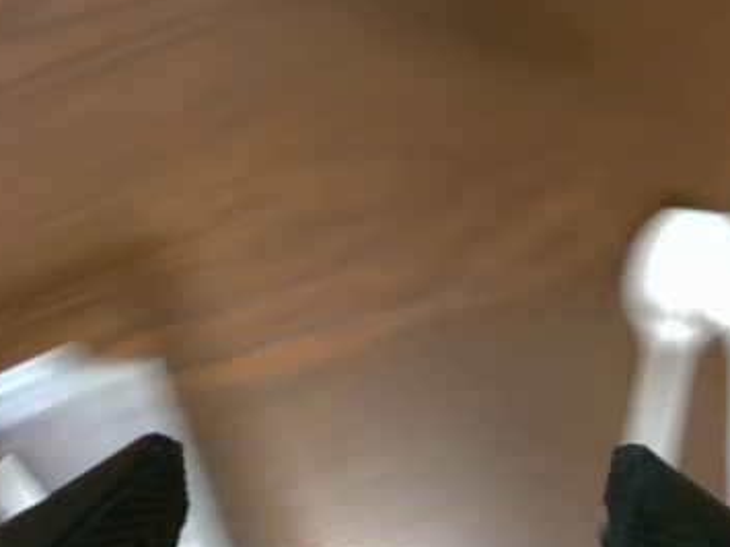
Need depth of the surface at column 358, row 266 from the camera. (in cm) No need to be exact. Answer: 34 cm
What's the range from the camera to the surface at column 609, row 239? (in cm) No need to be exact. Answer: 32 cm
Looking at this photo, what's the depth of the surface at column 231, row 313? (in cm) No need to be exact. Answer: 35 cm
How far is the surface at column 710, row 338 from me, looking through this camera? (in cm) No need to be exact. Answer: 32 cm
